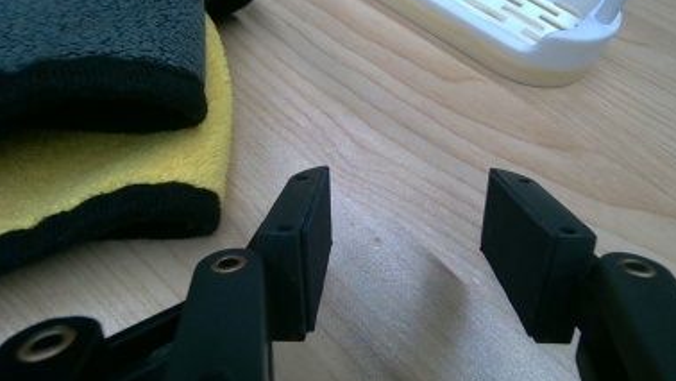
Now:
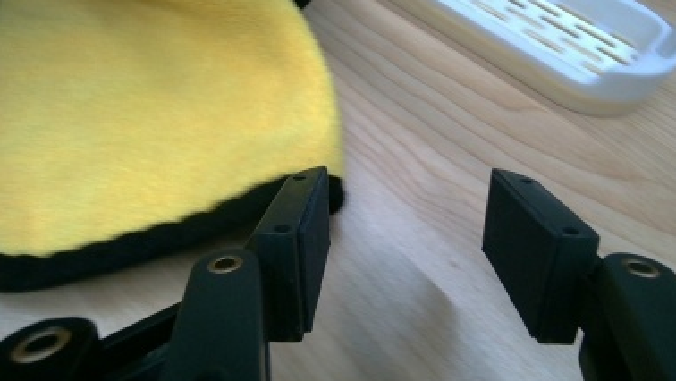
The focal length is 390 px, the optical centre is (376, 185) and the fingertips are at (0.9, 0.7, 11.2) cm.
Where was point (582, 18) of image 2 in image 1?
out of view
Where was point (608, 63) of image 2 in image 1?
[549, 30]
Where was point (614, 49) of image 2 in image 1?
[556, 17]
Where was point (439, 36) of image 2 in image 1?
[378, 7]
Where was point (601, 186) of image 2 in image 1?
[539, 157]
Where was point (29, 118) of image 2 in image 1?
out of view
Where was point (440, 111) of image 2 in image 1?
[374, 83]
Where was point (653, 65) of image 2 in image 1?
[593, 31]
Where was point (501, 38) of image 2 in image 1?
[442, 7]
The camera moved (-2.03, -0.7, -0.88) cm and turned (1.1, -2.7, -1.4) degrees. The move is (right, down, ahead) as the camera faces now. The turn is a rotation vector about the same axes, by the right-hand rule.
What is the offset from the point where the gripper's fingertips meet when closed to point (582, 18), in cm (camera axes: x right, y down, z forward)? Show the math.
In image 1: out of view, so can't triangulate
Depth by eye ~ 20.1 cm
Right of the camera = (x - centre x) * depth / focal length = (582 - 376) * 20.1 / 390 = 10.6 cm
Down from the camera = (y - centre y) * depth / focal length = (18 - 185) * 20.1 / 390 = -8.6 cm
From the fingertips = (right, down, depth) - fingertips = (10.6, -8.6, 20.1) - (0.9, 0.7, 11.2) = (9.7, -9.3, 8.9) cm
Between the fingers? no
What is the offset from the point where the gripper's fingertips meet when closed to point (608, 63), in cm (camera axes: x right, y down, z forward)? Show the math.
In image 1: (549, 30)
Lens distortion: small
With the camera's turn undone = (549, 30) rotated by (-1.1, 2.7, 1.4) degrees = (574, 40)
Parallax in x = 574 - 608 = -34 px
Pixels from centre = 574 - 376 = 198 px
Depth = (focal length * move right - pixels from centre * move ahead) / parallax = (390 * (-2.03) - 198 * (-0.88)) / (-34) = (-791.7 - (-174.24)) / (-34) = -617.46 / (-34) = 18.2 cm
Right of the camera = (x - centre x) * depth / focal length = (608 - 376) * 18.2 / 390 = 10.8 cm
Down from the camera = (y - centre y) * depth / focal length = (63 - 185) * 18.2 / 390 = -5.7 cm
From the fingertips = (right, down, depth) - fingertips = (10.8, -5.7, 18.2) - (0.9, 0.7, 11.2) = (9.9, -6.4, 7.0) cm
Between the fingers? no
